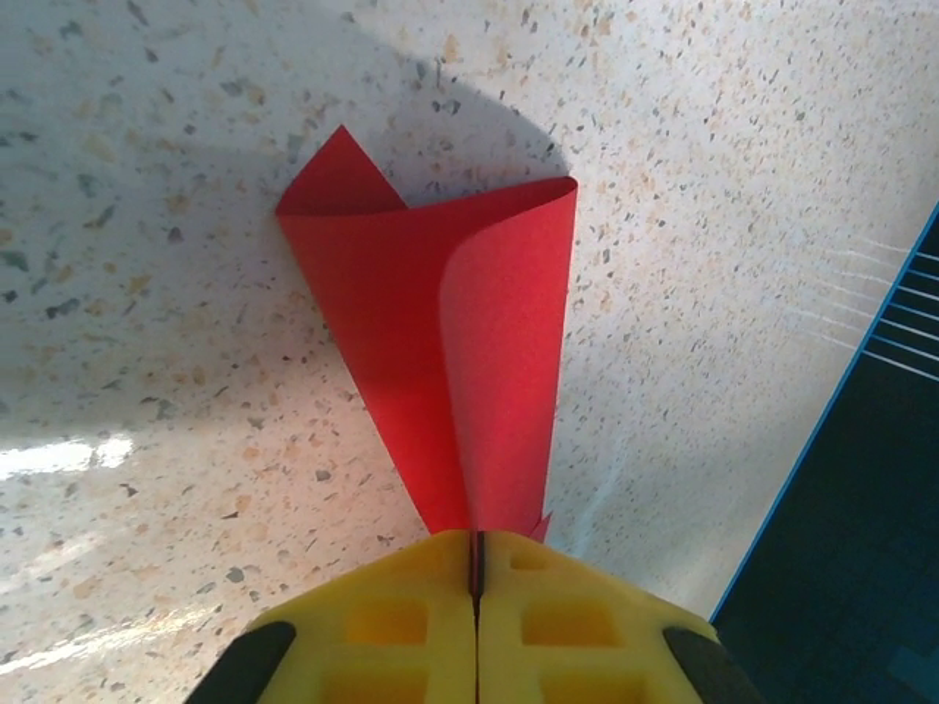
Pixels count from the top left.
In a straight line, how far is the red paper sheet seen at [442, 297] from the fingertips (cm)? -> About 4.6 cm from the red paper sheet seen at [442, 297].
